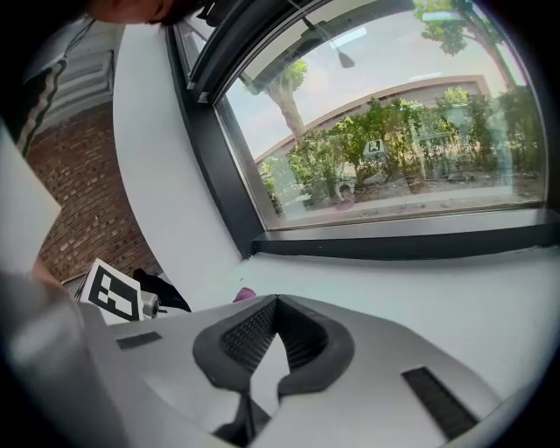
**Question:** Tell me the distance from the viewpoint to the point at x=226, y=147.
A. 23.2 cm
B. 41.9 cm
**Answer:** B

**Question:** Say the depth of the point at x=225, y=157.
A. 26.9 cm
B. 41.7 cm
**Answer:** B

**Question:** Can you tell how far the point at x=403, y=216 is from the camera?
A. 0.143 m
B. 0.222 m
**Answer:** B

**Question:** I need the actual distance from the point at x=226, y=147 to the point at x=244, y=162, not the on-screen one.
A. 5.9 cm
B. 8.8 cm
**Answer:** B

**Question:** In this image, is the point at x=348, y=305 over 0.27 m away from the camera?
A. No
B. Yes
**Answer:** A

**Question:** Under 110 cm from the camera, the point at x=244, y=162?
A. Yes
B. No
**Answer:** A

